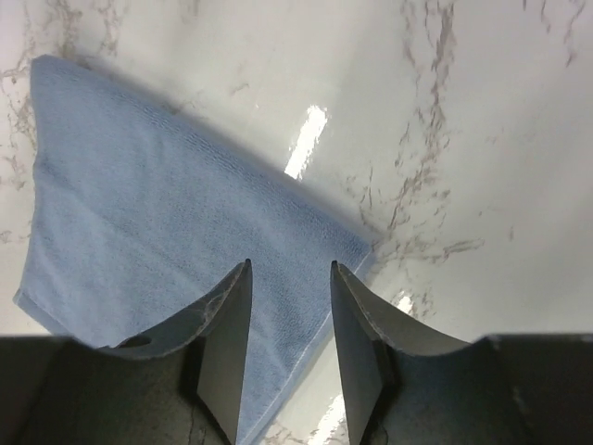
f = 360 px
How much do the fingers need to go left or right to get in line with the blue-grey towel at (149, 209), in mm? 99 millimeters to the left.
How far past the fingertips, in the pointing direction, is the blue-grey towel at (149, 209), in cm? 9.2 centimeters.
